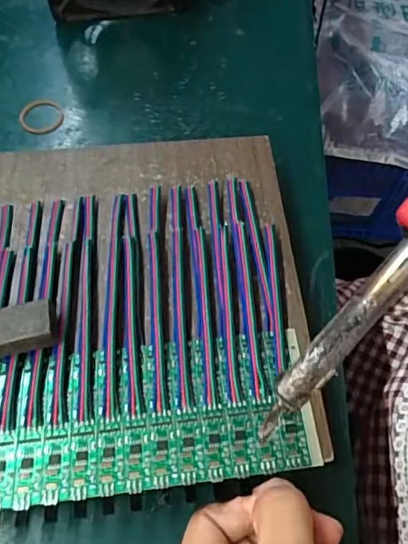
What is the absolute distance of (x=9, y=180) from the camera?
1.012 feet

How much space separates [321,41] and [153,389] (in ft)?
2.57

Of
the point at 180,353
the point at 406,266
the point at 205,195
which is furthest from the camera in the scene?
the point at 205,195

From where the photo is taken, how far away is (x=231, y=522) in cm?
22.4

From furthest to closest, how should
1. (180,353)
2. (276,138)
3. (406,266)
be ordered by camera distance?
1. (276,138)
2. (180,353)
3. (406,266)

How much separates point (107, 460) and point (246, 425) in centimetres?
6.5

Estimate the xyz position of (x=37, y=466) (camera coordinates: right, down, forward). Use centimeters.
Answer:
(-7.4, 8.6, 23.4)

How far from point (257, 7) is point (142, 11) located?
105 millimetres

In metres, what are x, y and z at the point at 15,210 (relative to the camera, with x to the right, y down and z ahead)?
(-0.112, -0.037, 0.297)

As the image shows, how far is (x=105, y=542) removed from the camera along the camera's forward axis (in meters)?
0.25

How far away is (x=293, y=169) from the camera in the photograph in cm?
35.4

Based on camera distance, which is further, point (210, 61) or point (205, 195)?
point (210, 61)

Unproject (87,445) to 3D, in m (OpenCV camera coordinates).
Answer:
(-0.053, 0.079, 0.238)

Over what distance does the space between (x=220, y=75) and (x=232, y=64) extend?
0.055ft

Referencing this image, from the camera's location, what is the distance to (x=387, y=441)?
353mm

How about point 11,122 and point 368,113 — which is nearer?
point 11,122

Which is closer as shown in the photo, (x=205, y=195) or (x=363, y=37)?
(x=205, y=195)

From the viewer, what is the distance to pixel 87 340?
261mm

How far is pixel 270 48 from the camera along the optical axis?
0.42m

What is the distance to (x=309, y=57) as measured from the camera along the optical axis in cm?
41.5

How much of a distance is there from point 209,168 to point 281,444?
0.544 feet

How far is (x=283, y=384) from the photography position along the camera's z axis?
20.8cm

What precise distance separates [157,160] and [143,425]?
160 mm
